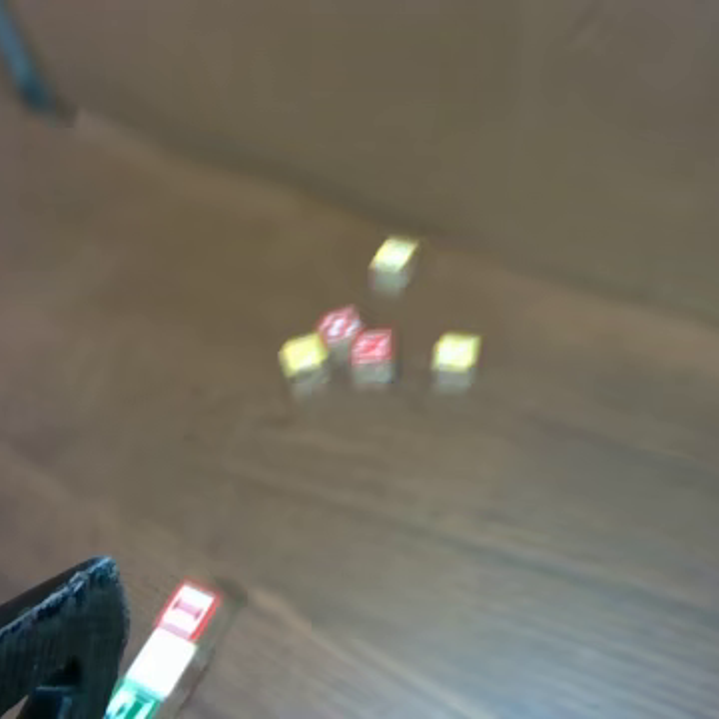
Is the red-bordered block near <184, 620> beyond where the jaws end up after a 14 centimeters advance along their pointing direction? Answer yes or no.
yes
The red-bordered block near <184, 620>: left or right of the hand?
left
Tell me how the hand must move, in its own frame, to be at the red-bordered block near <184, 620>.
left by 15.4 centimeters / down by 24.0 centimeters / forward by 22.0 centimeters
